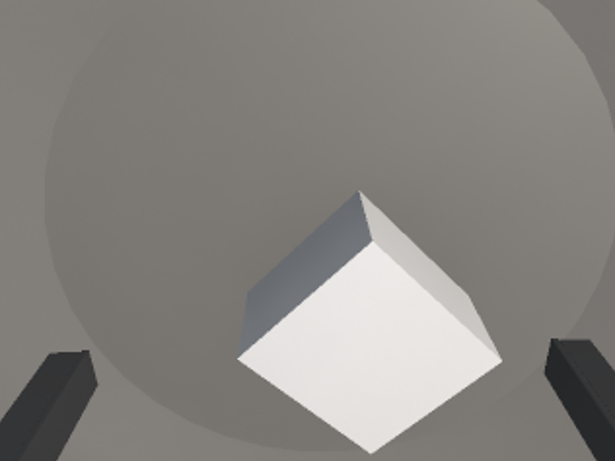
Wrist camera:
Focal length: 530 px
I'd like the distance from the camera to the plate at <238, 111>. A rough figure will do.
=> 12 centimeters
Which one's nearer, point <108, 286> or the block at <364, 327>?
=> The block at <364, 327>
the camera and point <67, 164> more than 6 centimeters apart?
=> Yes
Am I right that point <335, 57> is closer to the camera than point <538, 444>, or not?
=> Yes
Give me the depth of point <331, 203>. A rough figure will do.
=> 13 centimeters
